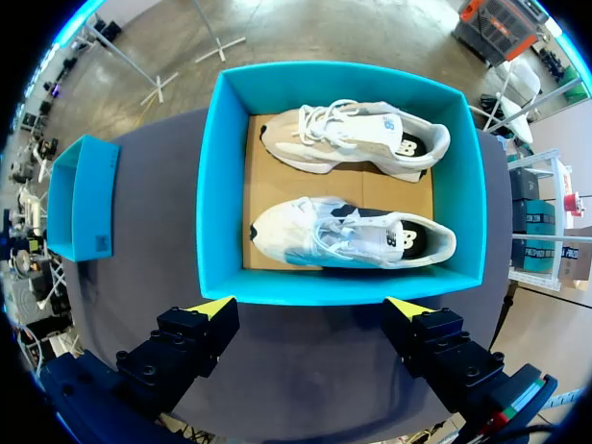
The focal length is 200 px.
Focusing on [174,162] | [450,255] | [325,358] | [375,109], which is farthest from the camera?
[174,162]

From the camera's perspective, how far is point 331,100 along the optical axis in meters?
0.29

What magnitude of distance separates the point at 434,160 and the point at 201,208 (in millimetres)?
315

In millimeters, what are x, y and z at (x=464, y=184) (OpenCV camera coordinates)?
(255, -61, 226)

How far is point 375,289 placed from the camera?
220 millimetres

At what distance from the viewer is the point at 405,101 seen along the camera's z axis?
25.6 centimetres

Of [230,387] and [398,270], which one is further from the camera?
[230,387]

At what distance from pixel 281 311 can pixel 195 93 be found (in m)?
1.58

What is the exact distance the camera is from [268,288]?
236 mm

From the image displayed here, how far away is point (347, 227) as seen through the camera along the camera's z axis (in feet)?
0.81

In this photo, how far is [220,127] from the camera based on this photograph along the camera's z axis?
0.774ft

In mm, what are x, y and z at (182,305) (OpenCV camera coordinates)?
(-247, 174, 357)

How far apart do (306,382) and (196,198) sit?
44.3cm

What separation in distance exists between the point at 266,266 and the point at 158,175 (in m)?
0.31

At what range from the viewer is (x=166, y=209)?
1.187 ft

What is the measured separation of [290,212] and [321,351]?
279 millimetres

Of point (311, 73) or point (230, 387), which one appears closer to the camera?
point (311, 73)

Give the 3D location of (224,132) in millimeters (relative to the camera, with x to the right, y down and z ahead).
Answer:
(-101, -124, 249)

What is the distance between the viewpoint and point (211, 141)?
8.58 inches

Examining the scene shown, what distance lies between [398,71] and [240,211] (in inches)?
13.02

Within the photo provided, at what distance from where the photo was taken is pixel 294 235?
0.855ft

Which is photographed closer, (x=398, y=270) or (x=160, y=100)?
(x=398, y=270)

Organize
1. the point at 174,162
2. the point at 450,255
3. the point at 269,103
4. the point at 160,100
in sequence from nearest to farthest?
the point at 450,255 < the point at 269,103 < the point at 174,162 < the point at 160,100
